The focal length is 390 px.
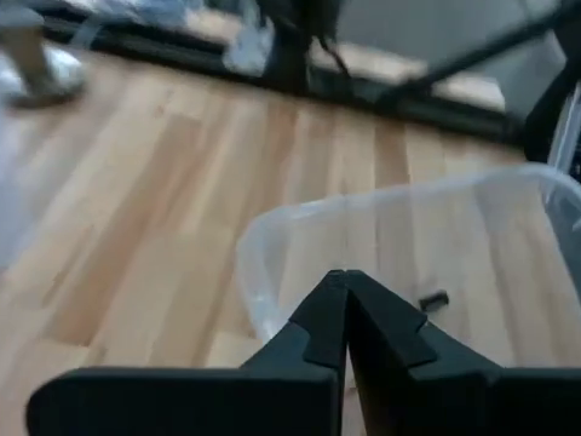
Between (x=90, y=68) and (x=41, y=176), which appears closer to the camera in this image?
(x=41, y=176)

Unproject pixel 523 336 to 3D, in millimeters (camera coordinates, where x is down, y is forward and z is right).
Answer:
(117, 371, 231)

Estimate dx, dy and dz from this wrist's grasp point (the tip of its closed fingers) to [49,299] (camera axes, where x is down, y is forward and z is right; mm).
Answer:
(46, 219, -212)

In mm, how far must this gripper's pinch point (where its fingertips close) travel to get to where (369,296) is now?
24

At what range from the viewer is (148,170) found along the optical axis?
437mm

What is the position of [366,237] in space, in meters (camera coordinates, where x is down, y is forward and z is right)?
(0.022, 0.424, 0.083)

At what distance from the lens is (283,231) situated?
41.2 cm

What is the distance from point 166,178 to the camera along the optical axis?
0.433 meters

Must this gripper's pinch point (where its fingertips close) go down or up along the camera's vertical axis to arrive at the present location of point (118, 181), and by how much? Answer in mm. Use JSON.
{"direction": "up", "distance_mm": 58}

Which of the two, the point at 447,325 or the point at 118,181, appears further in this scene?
the point at 118,181

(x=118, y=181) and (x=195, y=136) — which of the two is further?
(x=195, y=136)

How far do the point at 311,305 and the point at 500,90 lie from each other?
763 millimetres

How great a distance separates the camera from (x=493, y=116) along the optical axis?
1.975 feet

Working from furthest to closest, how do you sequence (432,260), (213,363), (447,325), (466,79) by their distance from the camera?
(466,79) > (432,260) > (447,325) > (213,363)

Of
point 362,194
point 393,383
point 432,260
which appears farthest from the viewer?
point 362,194

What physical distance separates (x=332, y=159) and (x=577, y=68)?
0.338m

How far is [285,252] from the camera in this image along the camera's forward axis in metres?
0.394

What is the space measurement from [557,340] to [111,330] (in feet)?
1.359

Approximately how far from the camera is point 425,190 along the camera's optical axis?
489 mm

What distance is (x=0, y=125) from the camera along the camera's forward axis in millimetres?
444

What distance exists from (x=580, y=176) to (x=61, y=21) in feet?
2.590

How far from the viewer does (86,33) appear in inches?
22.00

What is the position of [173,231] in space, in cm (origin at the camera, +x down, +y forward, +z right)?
(1.4, 39.0, -11.3)

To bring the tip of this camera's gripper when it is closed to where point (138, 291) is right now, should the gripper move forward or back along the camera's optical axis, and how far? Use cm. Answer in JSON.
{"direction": "forward", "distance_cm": 23.5}

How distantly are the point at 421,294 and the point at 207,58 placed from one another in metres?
0.435

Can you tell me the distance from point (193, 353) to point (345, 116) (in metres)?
0.391

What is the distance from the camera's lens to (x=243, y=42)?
23.28 inches
